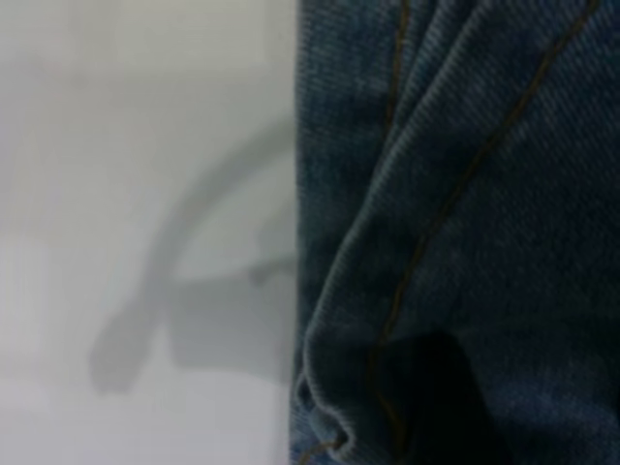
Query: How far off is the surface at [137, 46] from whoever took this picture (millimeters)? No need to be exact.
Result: 115 mm
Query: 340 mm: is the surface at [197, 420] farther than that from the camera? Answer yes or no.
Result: no
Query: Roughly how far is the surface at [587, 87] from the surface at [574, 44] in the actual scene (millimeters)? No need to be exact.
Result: 8 mm
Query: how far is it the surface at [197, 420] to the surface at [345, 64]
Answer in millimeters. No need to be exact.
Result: 88 mm
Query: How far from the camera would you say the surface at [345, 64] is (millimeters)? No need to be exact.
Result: 114 mm
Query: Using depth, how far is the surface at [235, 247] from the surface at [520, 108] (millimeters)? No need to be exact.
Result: 63 mm
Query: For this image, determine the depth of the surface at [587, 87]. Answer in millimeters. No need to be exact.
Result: 110 mm
